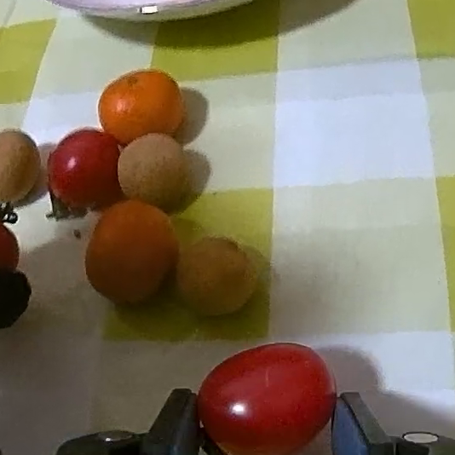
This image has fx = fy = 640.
[request] If x were measured rightward from the left edge, which of the red oval tomato located at (83,165) and the image centre would have the higher x, the centre or the object?
a) the centre b) the object
[reply] a
[request] With x increasing rightward in the image, would sorting the list [the small red tomato located at (267,400), the red oval tomato located at (83,165)] by descending x leave it unchanged?
a) no b) yes
[reply] b
[request] Measuring in pixels up from the bottom edge of the photo, is the small red tomato located at (267,400) at a greater height than the red oval tomato located at (83,165)?
a) no b) yes
[reply] a
